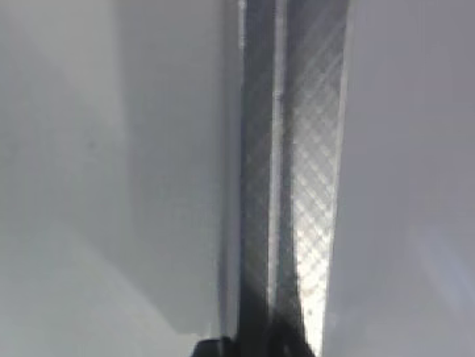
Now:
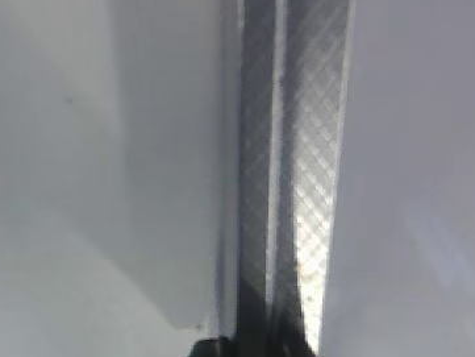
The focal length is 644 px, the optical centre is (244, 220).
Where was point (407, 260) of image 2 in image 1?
[418, 296]
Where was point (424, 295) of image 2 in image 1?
[436, 331]
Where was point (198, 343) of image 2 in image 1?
on the gripper
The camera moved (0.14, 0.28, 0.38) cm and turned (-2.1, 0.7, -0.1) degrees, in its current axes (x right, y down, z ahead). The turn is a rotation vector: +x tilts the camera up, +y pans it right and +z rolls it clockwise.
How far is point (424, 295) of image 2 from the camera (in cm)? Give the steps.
Same point in image 1: (436, 331)
Lens distortion: small
Corrected for the turn = (436, 331) rotated by (2.1, -0.7, 0.1) degrees = (426, 307)
Disparity in y = 307 - 295 = 12 px
Pixels from centre = 307 - 220 = 87 px
Depth = (focal length * move down - pixels from centre * move ahead) / disparity = (644 * 0.28 - 87 * 0.38) / 12 = (180.32 - 33.06) / 12 = 147.26 / 12 = 12.3 cm
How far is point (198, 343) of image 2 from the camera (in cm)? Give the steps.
Same point in image 1: it moves with the camera, so can't triangulate
Depth ~ 11.3 cm
